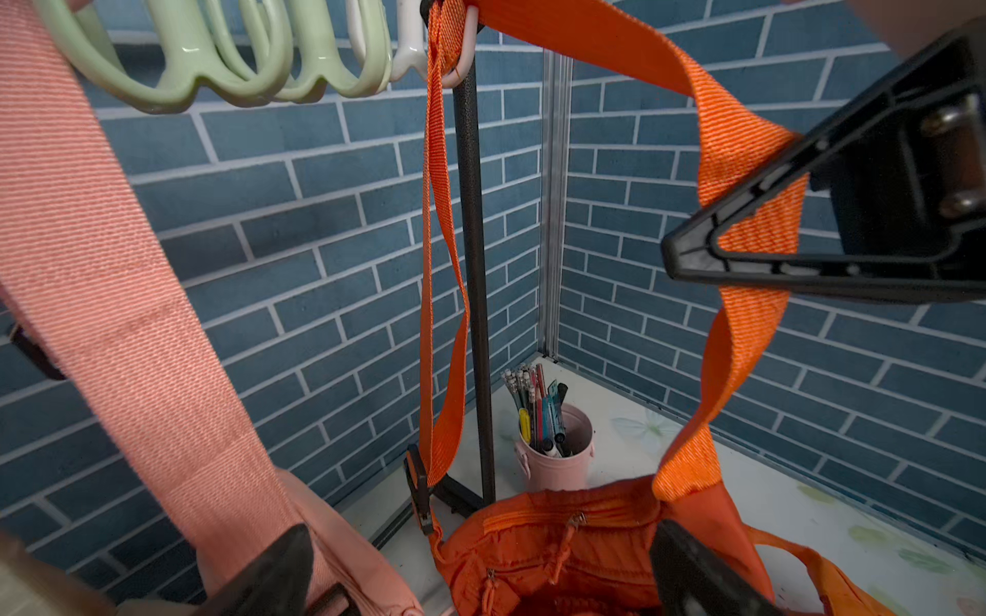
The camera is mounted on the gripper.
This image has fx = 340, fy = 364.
| the webbing at x=746, y=160 L/R of the gripper | Right. |
| sideways move to the bag at x=560, y=554 | 5.7 cm right. |
| the webbing at x=746, y=160 forward offset from the gripper tips along the approach axis | 5.9 cm. |
